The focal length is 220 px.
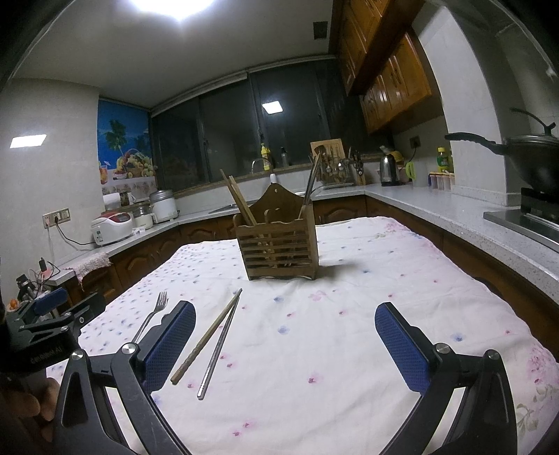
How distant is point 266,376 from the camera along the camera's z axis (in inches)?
7.71

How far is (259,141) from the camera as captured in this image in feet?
6.564

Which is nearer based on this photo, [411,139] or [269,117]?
[411,139]

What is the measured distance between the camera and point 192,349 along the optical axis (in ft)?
0.815

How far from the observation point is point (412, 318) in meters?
0.226

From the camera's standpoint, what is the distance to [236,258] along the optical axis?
59.2cm

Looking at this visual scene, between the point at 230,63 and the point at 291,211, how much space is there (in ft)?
6.982

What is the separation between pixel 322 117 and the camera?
1.860 metres

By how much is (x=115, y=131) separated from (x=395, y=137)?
2.814 meters

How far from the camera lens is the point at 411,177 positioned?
113.7cm

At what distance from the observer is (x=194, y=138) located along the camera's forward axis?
6.737 ft

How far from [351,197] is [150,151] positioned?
2.270 m

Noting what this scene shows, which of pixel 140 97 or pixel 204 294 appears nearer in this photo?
pixel 204 294

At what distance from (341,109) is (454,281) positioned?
2088 millimetres

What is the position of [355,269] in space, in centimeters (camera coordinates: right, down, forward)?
(13.9, 5.7, 39.4)

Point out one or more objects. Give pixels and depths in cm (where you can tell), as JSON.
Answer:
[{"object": "holder", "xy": [277, 250], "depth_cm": 40.7}, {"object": "wok", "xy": [524, 157]}, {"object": "wooden chopstick", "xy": [206, 337], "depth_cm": 26.9}]

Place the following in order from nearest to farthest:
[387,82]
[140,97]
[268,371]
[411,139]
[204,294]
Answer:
[268,371] → [204,294] → [387,82] → [411,139] → [140,97]

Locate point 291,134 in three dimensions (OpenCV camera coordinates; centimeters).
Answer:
(7.7, -103.4, 194.3)
